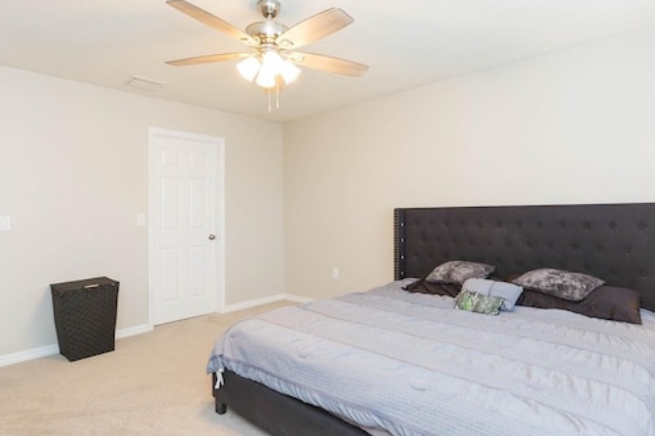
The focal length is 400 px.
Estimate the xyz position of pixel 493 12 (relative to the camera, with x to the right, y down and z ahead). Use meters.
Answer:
(1.05, -1.30, 2.50)

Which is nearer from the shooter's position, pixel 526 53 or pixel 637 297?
pixel 637 297

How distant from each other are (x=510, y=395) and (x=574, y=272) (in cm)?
196

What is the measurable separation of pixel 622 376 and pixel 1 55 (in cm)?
447

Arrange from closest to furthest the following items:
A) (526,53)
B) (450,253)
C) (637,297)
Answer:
(637,297) → (526,53) → (450,253)

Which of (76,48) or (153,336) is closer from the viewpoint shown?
(76,48)

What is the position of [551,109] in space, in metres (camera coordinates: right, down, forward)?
(1.82, -0.88, 3.22)

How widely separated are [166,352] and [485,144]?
11.2 ft

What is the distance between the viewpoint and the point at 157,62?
130 inches

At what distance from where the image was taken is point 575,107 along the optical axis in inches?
122

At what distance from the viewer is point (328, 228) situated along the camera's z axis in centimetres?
501

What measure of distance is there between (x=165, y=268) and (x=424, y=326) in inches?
124

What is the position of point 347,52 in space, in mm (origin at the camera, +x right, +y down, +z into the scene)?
(159, -1293, 3086)

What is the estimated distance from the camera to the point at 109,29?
268cm

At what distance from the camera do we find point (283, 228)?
18.4 ft

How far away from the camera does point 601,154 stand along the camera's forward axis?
2994 millimetres

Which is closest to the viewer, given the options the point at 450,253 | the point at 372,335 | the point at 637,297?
the point at 372,335

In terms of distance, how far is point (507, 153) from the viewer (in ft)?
11.5

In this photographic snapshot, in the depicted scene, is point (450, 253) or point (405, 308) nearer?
point (405, 308)

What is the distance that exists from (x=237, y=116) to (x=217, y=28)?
3.11 metres

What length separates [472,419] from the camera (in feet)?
4.76

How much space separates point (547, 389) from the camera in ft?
5.13

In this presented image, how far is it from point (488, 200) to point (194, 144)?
327 cm
